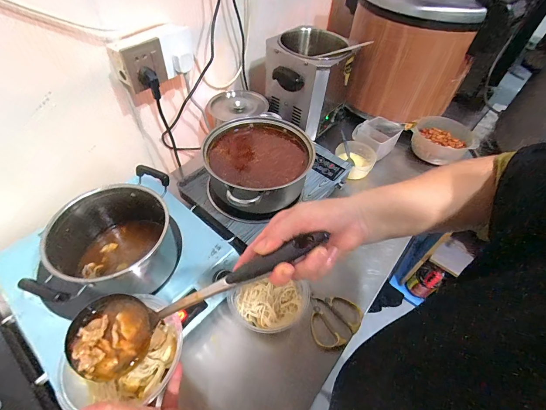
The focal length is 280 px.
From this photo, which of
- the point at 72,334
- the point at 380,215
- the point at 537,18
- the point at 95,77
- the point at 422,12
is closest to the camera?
the point at 380,215

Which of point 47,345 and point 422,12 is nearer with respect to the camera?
point 47,345

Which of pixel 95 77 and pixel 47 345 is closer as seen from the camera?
pixel 47 345

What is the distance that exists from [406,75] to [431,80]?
0.090 meters

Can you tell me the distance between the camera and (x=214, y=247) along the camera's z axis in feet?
1.832

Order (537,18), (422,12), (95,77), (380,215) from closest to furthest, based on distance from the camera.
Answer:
(380,215)
(95,77)
(422,12)
(537,18)

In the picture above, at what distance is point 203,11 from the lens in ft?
2.383

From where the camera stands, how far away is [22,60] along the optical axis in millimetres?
472

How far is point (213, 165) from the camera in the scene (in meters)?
0.576

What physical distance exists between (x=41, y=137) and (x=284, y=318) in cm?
56.9

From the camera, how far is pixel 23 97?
0.495 metres

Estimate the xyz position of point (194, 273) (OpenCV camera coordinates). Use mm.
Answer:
(-147, 128, 530)

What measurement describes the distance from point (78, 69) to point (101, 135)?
0.138 metres

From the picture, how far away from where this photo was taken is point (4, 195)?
53.6 centimetres

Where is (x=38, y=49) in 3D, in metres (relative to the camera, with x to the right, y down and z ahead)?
(-0.395, -0.262, 0.476)

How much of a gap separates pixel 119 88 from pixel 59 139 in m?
0.163

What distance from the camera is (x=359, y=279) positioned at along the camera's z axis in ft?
1.945

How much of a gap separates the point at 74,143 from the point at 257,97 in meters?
0.506

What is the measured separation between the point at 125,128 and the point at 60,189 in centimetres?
19.6

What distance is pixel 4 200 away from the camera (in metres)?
0.539

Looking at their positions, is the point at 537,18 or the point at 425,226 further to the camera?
the point at 537,18

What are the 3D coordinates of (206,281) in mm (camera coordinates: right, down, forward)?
(-123, 142, 525)

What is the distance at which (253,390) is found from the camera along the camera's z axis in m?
0.487
